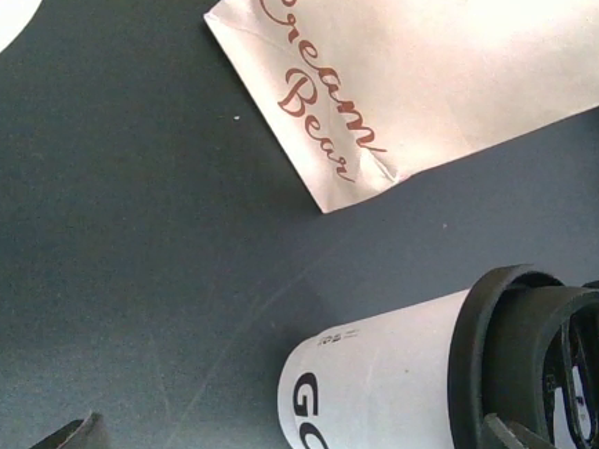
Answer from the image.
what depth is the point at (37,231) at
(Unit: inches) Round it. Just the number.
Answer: 8
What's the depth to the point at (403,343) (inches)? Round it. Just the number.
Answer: 7
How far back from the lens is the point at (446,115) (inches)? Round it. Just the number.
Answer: 8
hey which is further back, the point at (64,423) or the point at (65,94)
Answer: point at (65,94)
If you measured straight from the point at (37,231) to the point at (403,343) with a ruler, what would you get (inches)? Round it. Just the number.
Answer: 5
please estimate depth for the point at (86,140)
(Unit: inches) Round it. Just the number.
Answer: 8
